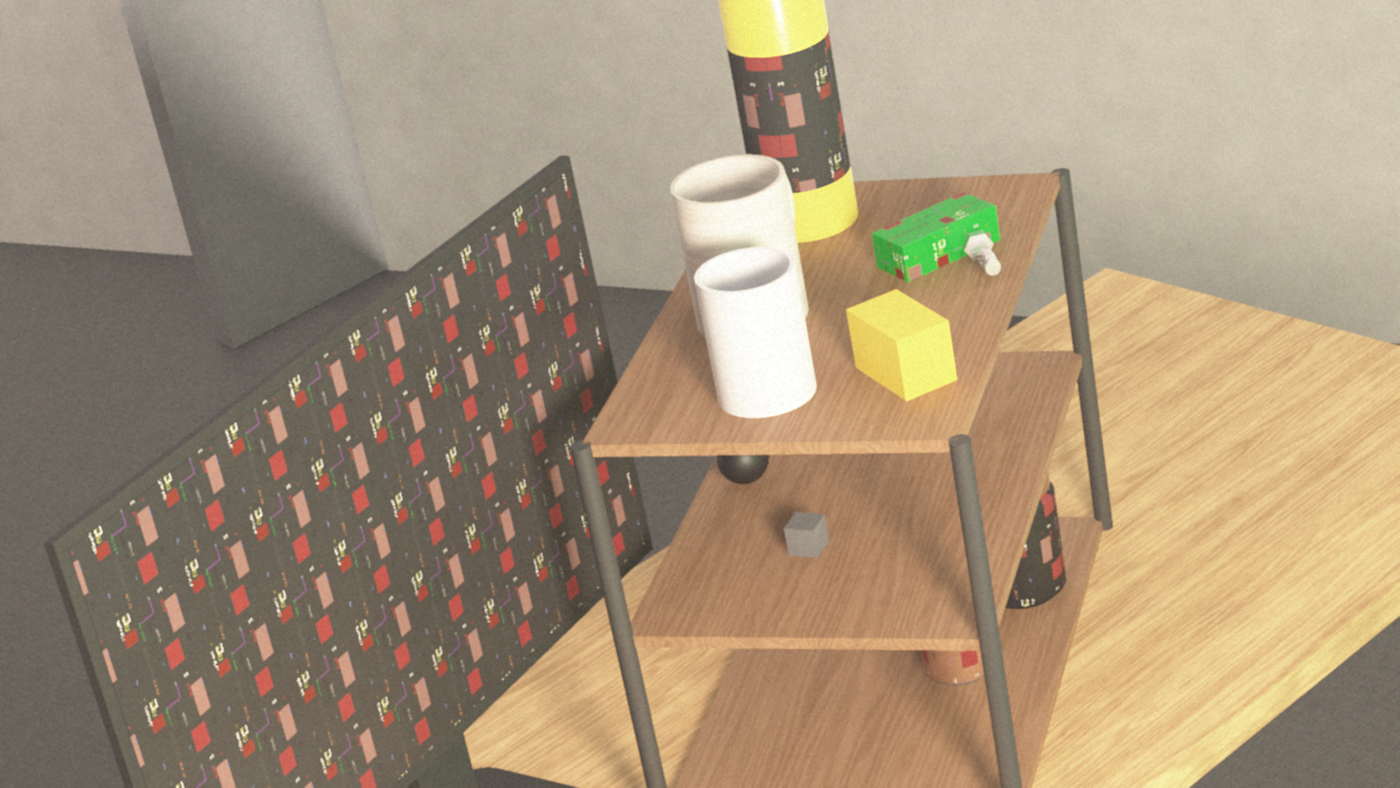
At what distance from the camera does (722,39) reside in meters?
4.348

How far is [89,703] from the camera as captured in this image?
3816mm

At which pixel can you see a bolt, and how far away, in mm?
[982,251], 1988 mm

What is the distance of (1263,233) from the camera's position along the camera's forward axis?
160.42 inches

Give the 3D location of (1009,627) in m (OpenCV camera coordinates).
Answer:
(0.238, 0.179, 2.143)

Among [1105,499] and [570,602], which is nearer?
[570,602]

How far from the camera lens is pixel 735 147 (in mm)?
4439

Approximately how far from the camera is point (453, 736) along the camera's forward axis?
193.8 centimetres

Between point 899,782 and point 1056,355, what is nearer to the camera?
point 899,782

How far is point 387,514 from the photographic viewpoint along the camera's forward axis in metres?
1.847

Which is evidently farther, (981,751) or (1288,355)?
(1288,355)

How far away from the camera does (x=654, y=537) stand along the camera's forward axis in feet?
12.941

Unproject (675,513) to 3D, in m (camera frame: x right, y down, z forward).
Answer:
(-0.035, 0.171, 3.993)

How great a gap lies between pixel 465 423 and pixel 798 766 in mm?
364

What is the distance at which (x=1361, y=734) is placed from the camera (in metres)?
3.263

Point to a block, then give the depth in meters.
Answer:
(806,534), 1.979 meters

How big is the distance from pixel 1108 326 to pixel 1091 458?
36.3 cm

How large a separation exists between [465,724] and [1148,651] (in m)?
0.525

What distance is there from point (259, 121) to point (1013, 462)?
2.823 metres
